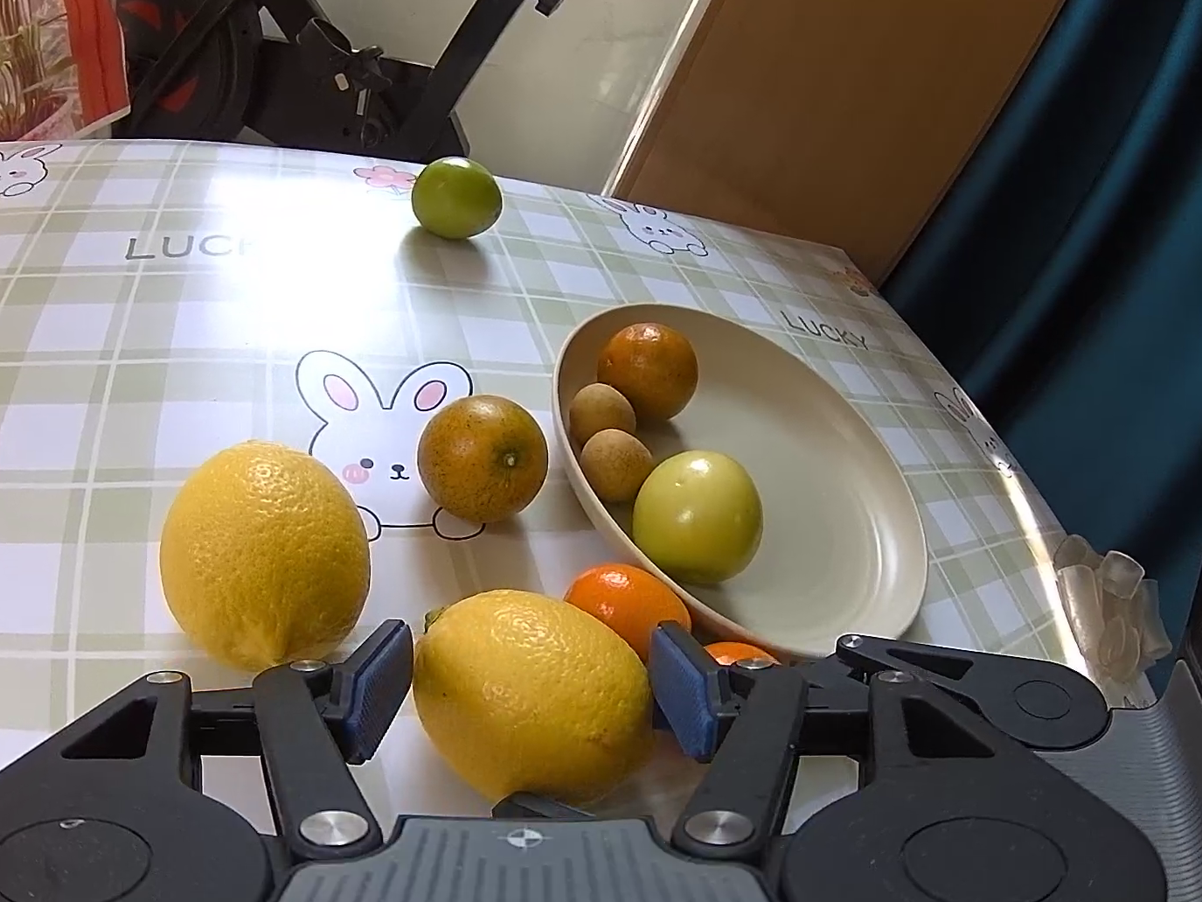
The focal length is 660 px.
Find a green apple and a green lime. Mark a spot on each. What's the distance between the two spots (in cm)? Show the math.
Green apple: at (697, 516), depth: about 21.0 cm
Green lime: at (454, 197), depth: about 31.6 cm
Gap in the image plane: about 18.4 cm
Depth gap = 31.6 - 21.0 = 10.6 cm
Total distance = sqrt(gap in the image plane^2 + depth gap^2) = sqrt(18.4^2 + 10.6^2) = 21.2 cm
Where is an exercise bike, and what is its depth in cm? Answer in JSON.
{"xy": [365, 58], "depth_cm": 67.6}
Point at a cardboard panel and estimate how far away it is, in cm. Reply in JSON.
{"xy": [845, 66], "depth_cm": 47.9}
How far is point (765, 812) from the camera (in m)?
0.061
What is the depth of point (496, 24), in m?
0.770
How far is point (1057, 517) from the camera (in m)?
0.440
